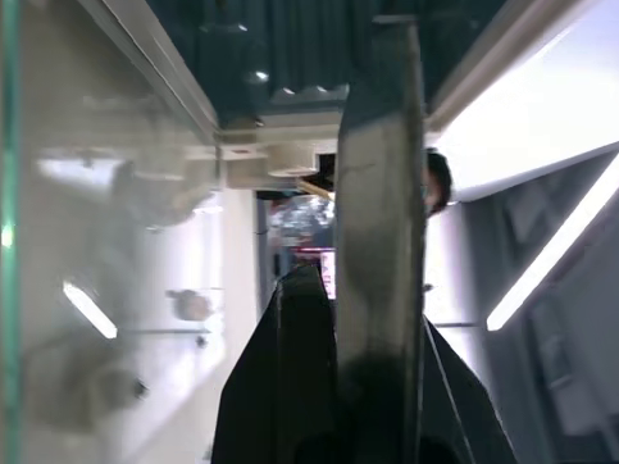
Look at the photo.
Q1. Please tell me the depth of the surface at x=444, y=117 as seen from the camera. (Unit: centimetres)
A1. The depth is 31.7cm.

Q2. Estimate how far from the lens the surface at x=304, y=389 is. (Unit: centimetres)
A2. It's roughly 6.3cm from the lens.

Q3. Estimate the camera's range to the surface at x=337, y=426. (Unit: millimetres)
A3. 60mm, roughly.

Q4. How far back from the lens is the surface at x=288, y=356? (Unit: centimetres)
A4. Maybe 6.7cm.

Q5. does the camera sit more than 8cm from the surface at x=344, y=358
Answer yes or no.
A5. no

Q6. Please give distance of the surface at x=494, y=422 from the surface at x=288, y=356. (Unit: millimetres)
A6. About 28mm, straight-line.

